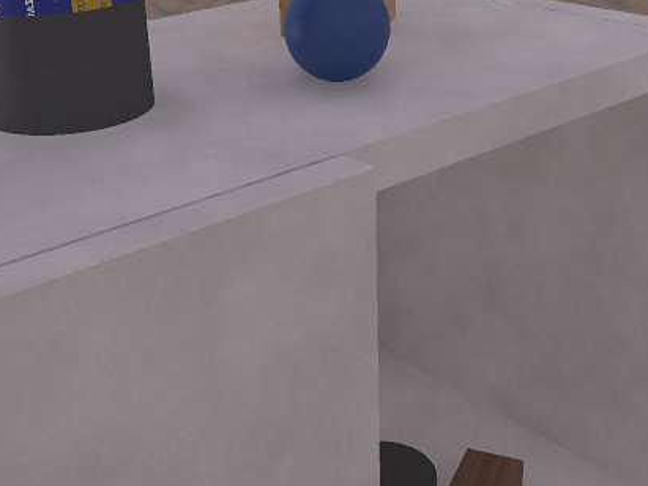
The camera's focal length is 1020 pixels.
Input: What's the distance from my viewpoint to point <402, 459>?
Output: 20.1 inches
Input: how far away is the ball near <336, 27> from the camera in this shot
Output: 14.1 inches
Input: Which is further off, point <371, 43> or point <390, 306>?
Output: point <390, 306>
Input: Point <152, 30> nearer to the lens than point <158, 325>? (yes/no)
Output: no
